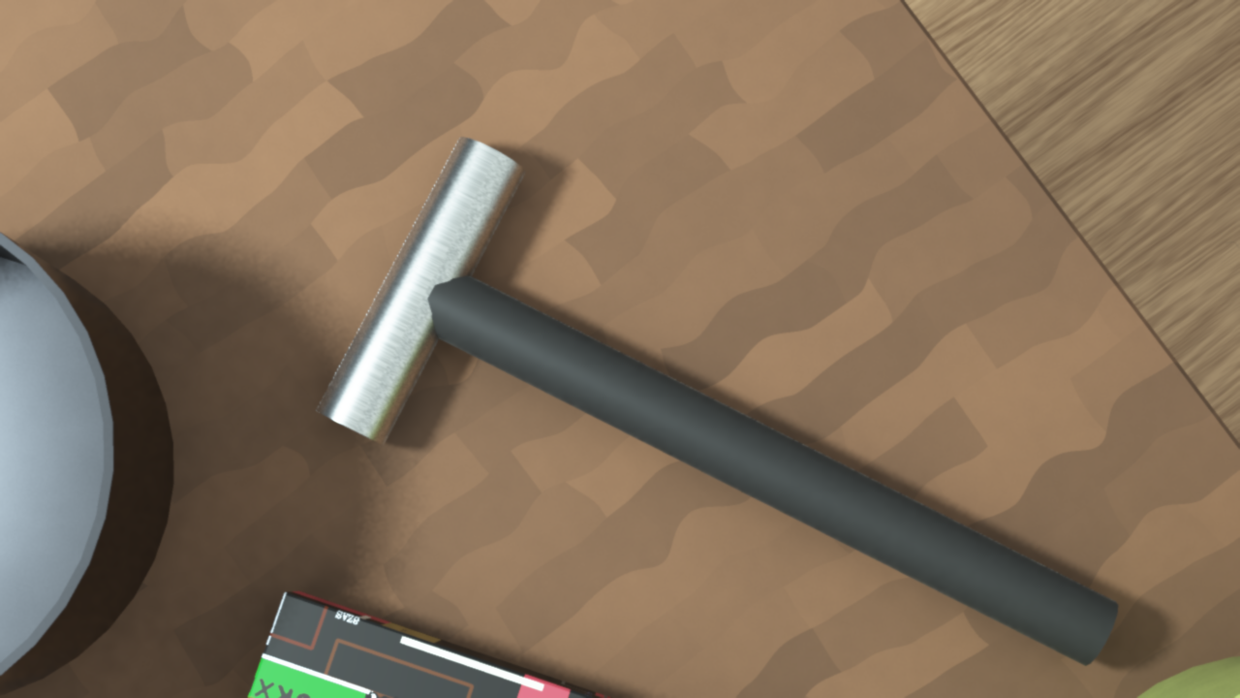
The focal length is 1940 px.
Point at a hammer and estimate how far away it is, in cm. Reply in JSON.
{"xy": [668, 415], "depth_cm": 67.5}
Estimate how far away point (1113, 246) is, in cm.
159.5
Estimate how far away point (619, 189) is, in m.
0.710
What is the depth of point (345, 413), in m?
0.674
